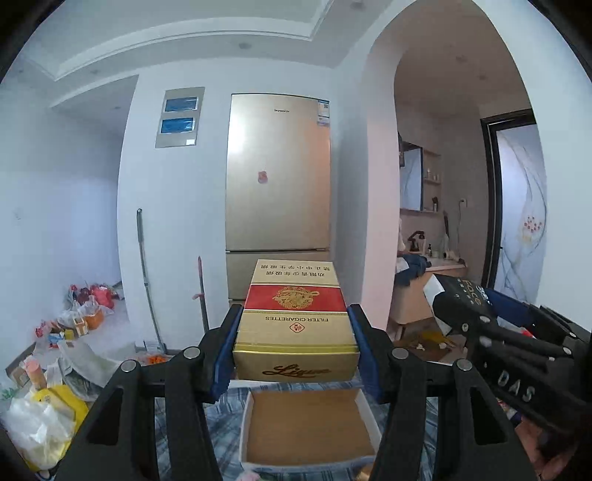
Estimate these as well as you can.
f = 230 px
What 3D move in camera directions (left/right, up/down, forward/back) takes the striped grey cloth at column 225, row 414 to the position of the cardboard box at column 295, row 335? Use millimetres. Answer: right: 149, up: 312, back: 277
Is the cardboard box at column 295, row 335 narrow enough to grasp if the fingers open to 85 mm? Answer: yes
